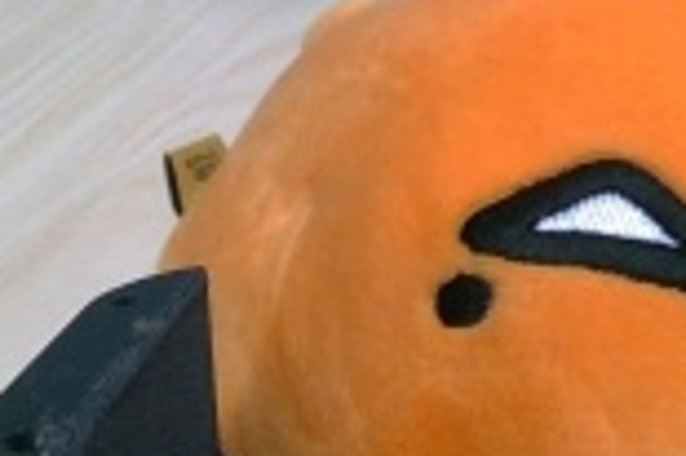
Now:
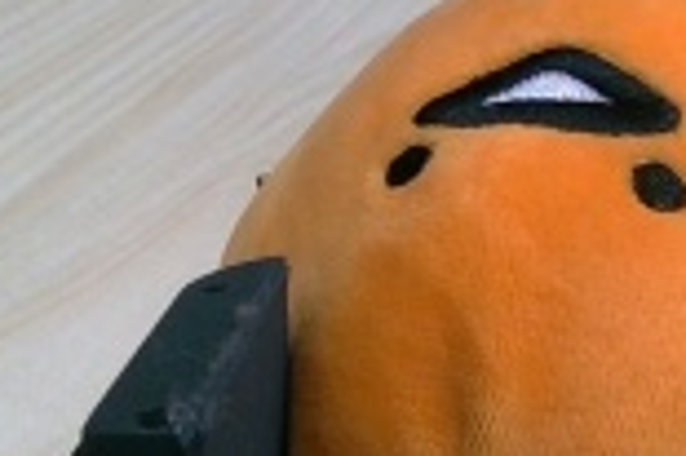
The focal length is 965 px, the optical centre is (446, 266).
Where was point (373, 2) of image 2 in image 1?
[251, 21]
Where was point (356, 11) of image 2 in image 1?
[234, 31]
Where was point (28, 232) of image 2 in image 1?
out of view
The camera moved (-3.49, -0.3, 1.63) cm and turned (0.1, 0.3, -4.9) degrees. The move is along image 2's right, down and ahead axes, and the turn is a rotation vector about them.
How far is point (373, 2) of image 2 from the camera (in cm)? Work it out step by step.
In image 1: (251, 21)
Lens distortion: small
With the camera's turn undone = (251, 21) rotated by (-0.1, -0.3, 4.9) degrees = (267, 7)
Disparity in x = 267 - 373 = -106 px
Pixels from centre = 267 - 446 = -179 px
Depth = (focal length * move right - pixels from centre * move ahead) / disparity = (965 * (-3.49) - (-179) * 1.63) / (-106) = (-3367.85 - (-291.77)) / (-106) = -3076.08 / (-106) = 29.0 cm
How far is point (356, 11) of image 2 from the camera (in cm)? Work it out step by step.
In image 1: (234, 31)
Lens distortion: small
With the camera's turn undone = (234, 31) rotated by (-0.1, -0.3, 4.9) degrees = (250, 15)
Disparity in x = 250 - 356 = -106 px
Pixels from centre = 250 - 446 = -196 px
Depth = (focal length * move right - pixels from centre * move ahead) / disparity = (965 * (-3.49) - (-196) * 1.63) / (-106) = (-3367.85 - (-319.48)) / (-106) = -3048.37 / (-106) = 28.8 cm
